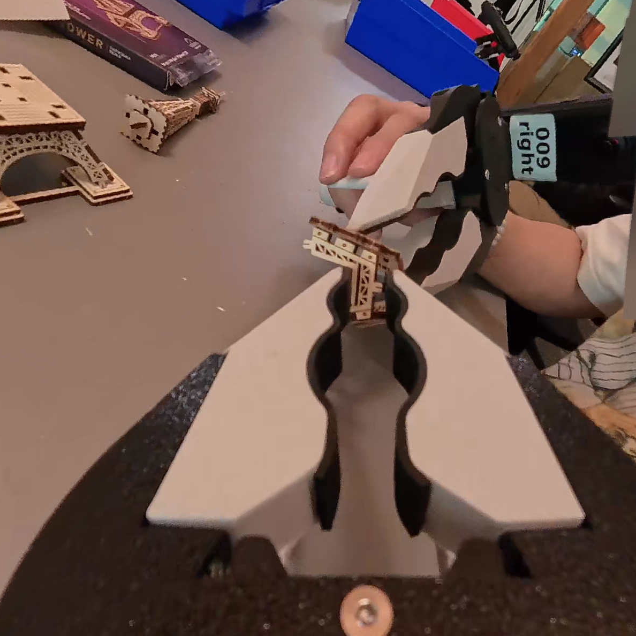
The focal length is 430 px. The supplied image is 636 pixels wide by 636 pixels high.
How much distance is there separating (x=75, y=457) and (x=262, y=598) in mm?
142

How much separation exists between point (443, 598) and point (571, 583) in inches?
0.73

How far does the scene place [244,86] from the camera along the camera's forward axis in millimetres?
434

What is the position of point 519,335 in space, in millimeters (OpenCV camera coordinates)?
(264, 24, 528)

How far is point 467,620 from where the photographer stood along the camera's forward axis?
0.047m

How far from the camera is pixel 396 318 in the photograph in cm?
12.3

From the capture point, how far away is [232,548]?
64 mm

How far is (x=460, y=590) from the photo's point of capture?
1.98 inches

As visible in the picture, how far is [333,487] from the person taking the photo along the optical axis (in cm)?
7.8

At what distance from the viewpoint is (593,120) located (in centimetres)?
21.0

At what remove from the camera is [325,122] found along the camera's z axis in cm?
47.3

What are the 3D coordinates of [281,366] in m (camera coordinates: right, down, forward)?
(-0.007, 0.011, 0.095)

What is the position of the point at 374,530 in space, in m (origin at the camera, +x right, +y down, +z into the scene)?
(0.028, 0.099, 0.197)

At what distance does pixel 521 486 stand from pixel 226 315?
0.196 meters

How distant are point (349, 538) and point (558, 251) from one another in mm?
341

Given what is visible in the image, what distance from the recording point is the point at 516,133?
25.2 centimetres
